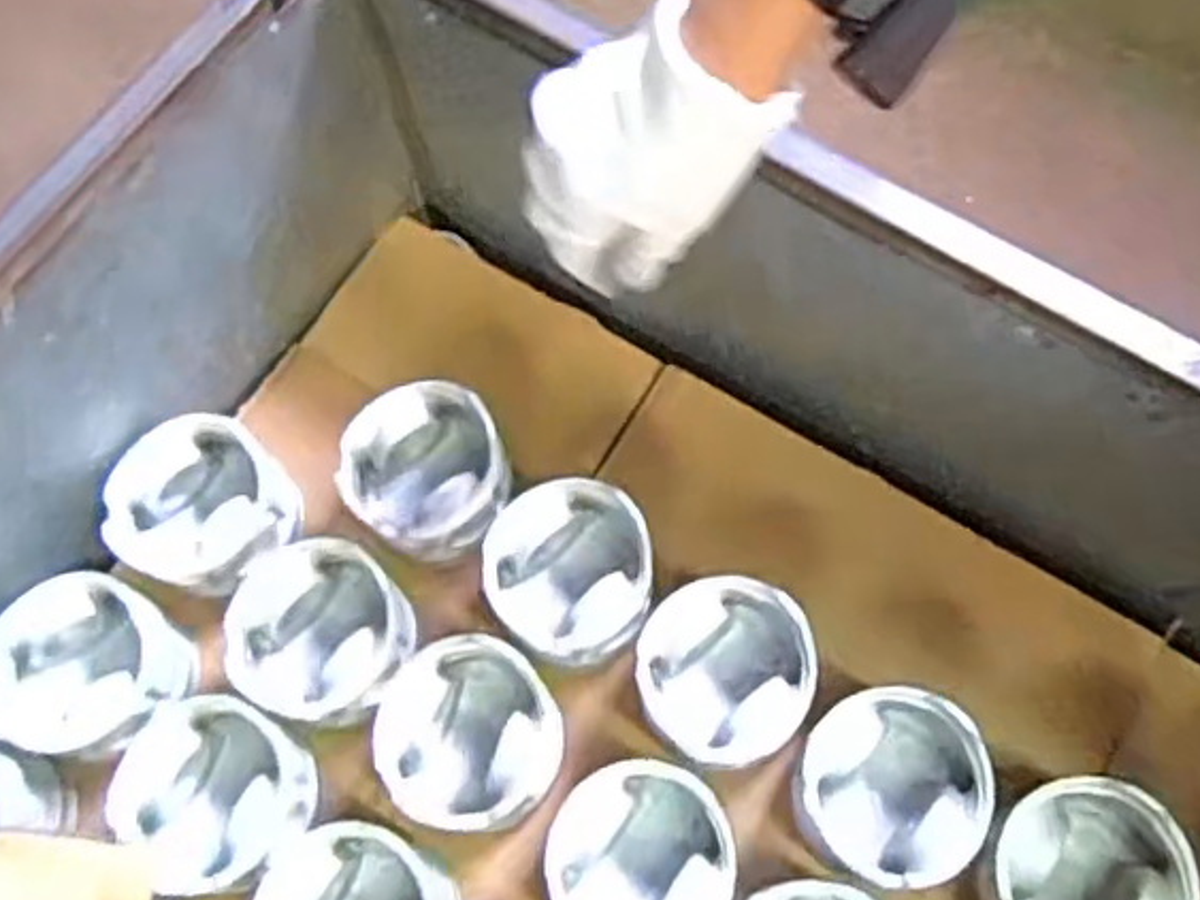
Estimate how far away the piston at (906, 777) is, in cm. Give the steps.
Opposite edges: (893, 686), (893, 894)
Real span: about 10.8 cm
Span in the image = 894 - 686 = 208 px
Focal length: about 1200 px
Distance from the camera = focal length * real span / span in the image = 1200 * 10.8 / 208 = 62.3 cm
